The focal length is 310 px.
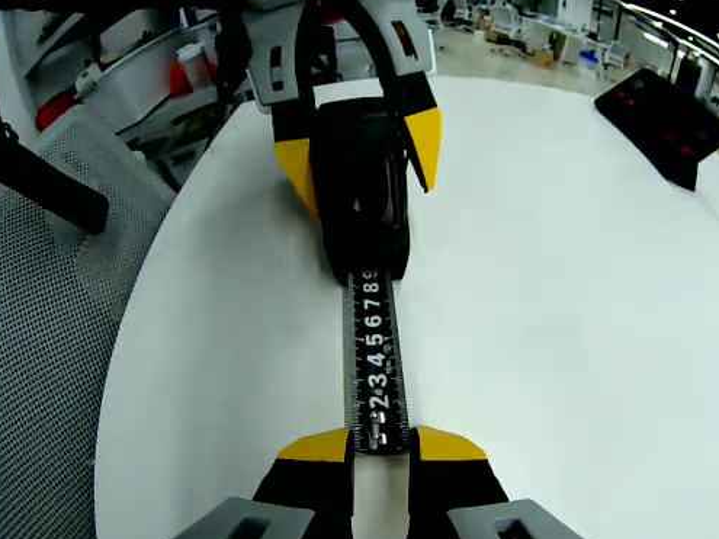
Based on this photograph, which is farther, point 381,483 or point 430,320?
point 430,320

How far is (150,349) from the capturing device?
0.536 feet

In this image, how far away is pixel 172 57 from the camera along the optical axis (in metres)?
0.799

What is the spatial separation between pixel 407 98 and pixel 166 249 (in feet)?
0.709

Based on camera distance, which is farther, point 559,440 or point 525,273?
point 525,273

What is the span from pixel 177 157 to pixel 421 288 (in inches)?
60.04

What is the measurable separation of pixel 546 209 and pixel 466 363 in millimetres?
139

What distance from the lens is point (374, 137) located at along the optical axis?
143 millimetres

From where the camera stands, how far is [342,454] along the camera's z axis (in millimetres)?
81

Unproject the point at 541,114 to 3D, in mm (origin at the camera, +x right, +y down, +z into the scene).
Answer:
(228, -202, 307)

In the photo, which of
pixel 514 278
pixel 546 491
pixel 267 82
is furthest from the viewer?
pixel 514 278

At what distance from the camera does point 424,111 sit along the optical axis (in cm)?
15.0

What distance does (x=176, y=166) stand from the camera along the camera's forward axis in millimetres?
1283

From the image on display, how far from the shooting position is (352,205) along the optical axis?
0.155 m

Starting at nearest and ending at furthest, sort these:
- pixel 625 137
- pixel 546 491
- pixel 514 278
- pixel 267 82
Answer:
pixel 546 491
pixel 267 82
pixel 514 278
pixel 625 137

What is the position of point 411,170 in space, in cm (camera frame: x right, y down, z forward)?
(4.1, -8.0, 23.8)

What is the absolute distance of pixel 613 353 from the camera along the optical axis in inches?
4.94

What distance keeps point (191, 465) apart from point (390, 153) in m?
0.190

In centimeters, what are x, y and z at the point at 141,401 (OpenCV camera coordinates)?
(-13.4, 7.8, 14.0)

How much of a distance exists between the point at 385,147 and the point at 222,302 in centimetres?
13.3

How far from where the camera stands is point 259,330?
0.165 meters

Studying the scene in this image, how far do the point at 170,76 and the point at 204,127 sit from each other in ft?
1.151
